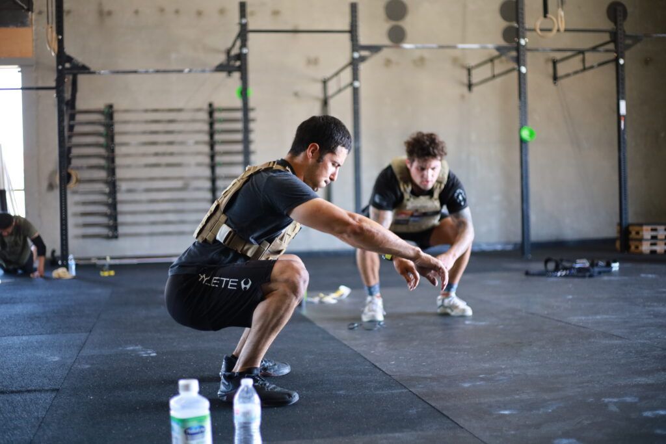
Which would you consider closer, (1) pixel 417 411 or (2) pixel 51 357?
(1) pixel 417 411

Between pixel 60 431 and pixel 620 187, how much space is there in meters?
7.55

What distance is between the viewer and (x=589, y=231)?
9.38 meters

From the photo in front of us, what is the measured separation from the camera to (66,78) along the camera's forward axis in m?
8.08

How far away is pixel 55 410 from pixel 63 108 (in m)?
5.65

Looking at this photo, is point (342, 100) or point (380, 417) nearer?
point (380, 417)

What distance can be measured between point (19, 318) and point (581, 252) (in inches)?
256

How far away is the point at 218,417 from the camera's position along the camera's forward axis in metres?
2.04

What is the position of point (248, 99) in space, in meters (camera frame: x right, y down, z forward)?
(-1.05, -1.53, 8.27)

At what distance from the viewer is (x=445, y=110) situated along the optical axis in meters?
8.93

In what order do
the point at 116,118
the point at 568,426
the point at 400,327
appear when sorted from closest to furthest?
the point at 568,426
the point at 400,327
the point at 116,118

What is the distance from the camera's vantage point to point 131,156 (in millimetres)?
8203

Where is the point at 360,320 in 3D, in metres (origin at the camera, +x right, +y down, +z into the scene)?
(0.16, 0.57, 3.86)

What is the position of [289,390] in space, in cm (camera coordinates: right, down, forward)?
(-15, 58, 228)

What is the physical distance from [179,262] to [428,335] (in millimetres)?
1513

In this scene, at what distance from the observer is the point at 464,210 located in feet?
12.5

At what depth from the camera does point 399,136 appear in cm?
883

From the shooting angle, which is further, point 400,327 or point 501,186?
point 501,186

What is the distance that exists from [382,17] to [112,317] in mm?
5977

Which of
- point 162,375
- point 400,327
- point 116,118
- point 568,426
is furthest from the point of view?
point 116,118

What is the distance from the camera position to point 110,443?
1833mm

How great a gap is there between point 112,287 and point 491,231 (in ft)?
17.1

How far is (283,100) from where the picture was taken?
8562mm
